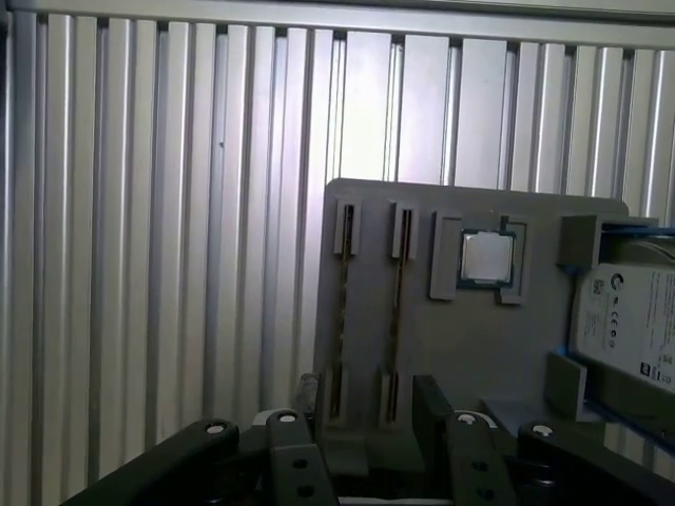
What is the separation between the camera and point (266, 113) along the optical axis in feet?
0.92

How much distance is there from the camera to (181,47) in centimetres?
27.7

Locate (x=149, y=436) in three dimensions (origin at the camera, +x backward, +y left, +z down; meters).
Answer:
(-0.290, 0.133, 0.126)

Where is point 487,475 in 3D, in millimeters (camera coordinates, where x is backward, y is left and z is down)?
(-84, -30, 44)

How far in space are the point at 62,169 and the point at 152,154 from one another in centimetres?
6.2

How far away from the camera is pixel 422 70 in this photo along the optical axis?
27.9cm

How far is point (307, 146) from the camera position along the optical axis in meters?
0.28

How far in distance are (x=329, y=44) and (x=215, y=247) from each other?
0.513ft

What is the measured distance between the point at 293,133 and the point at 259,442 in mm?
218

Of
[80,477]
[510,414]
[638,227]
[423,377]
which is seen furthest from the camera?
[80,477]

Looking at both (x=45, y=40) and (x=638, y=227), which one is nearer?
(x=638, y=227)

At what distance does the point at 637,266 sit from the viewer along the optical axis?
0.22 m

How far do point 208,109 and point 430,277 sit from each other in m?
0.19

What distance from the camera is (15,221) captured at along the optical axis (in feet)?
0.93

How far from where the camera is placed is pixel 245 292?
0.940 feet

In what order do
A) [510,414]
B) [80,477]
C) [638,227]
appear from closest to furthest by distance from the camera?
[638,227]
[510,414]
[80,477]

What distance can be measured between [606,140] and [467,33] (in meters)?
0.12

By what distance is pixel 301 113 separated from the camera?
11.03 inches

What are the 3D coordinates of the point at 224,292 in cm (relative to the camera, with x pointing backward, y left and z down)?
(-28.6, 7.9, 2.4)

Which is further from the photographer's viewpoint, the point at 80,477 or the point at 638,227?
the point at 80,477

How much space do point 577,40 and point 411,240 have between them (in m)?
0.18

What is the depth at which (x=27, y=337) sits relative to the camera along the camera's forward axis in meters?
0.29
